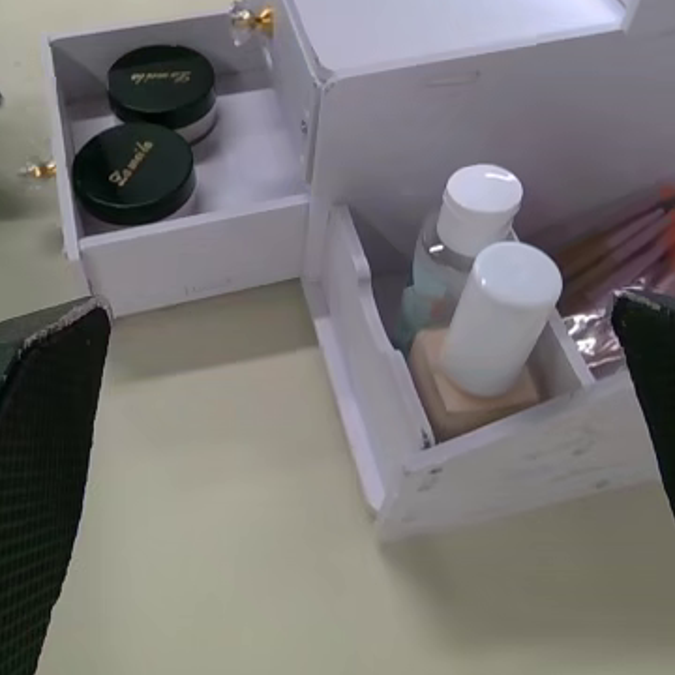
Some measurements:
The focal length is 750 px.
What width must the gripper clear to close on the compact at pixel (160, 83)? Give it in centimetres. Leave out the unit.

5.0

